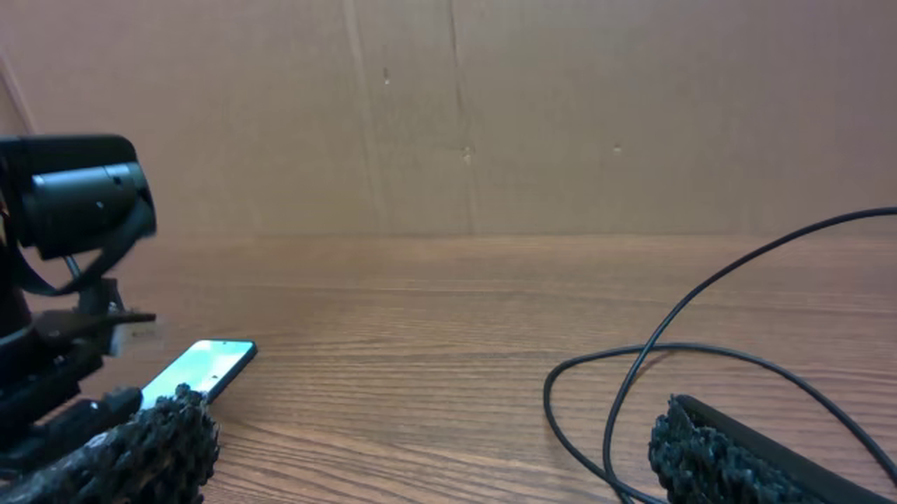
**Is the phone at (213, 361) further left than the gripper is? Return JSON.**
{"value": true}

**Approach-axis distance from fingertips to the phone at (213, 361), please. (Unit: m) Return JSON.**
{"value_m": 0.277}

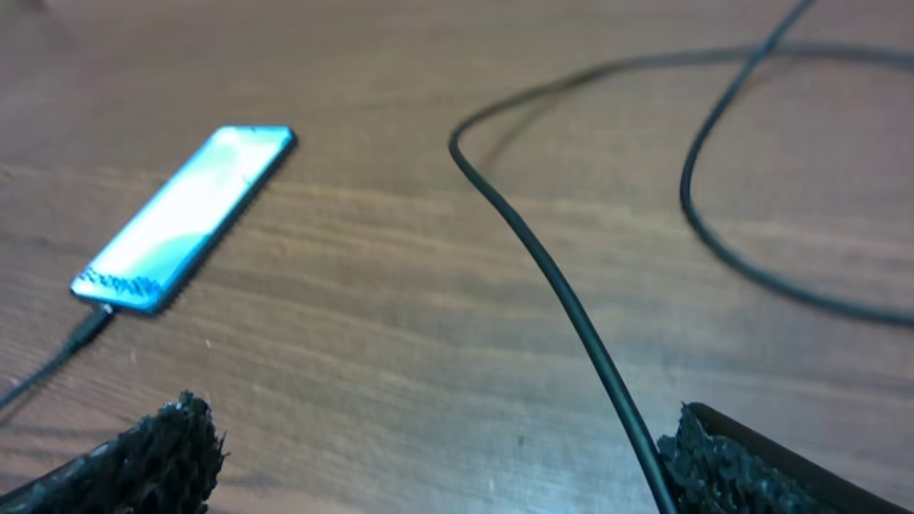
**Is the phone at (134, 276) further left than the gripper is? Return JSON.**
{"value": true}

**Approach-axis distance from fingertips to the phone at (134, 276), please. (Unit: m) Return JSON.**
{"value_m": 0.163}

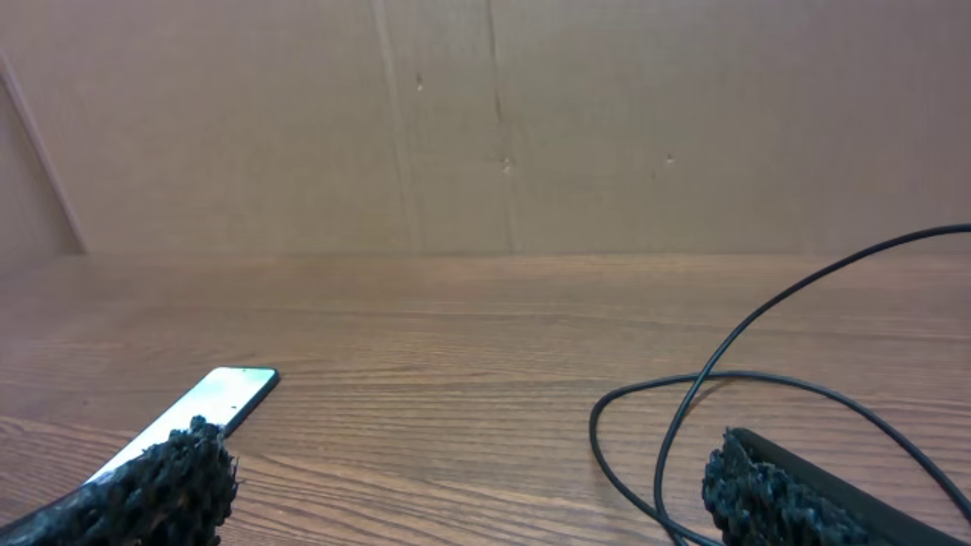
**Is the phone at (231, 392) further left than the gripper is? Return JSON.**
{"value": true}

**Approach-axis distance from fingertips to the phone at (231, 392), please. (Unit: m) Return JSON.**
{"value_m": 0.276}

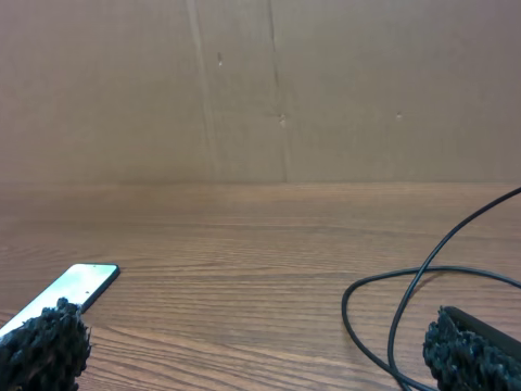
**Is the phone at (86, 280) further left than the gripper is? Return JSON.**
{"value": true}

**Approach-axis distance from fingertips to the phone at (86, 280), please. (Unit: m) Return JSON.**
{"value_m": 0.277}

